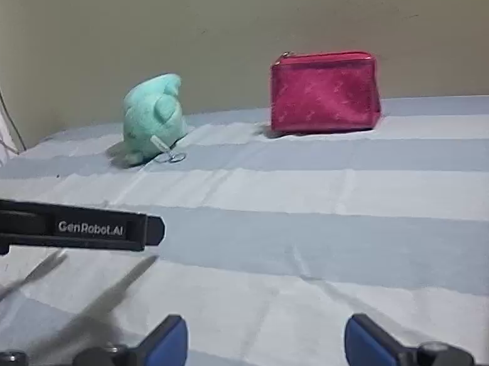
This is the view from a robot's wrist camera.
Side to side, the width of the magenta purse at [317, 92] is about 101 mm.
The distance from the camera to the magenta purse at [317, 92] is 418 mm.
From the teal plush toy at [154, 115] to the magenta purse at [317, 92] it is 164 mm.
